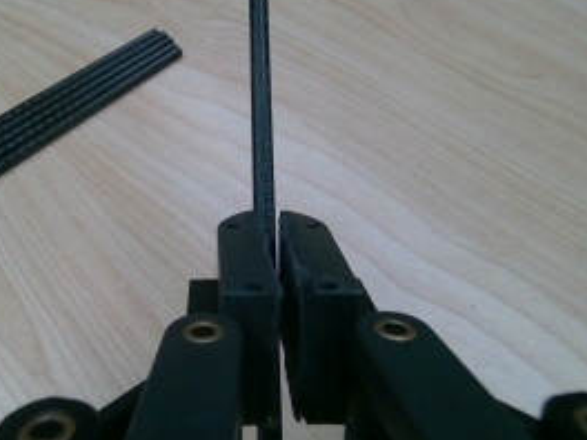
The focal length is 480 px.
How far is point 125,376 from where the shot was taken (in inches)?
5.84

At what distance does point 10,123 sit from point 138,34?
0.078m

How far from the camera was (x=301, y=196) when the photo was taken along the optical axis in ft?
0.621

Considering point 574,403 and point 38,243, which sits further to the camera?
point 38,243

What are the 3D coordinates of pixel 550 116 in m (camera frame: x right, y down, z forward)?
(0.107, -0.044, 0.220)

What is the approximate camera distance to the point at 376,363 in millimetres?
66

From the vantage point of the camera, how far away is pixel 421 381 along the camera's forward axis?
63 millimetres

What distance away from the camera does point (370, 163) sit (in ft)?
0.655

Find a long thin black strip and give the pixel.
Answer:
(261, 83)

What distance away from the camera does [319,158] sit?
19.9cm

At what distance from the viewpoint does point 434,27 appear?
0.246 meters

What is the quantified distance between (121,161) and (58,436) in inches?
5.99

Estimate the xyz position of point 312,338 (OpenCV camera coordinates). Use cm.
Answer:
(0.3, 1.9, 7.8)

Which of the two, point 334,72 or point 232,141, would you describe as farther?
point 334,72

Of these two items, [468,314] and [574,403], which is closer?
[574,403]

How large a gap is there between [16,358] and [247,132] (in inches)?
4.83

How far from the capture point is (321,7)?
9.77 inches

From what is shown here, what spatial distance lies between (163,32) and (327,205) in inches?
4.76
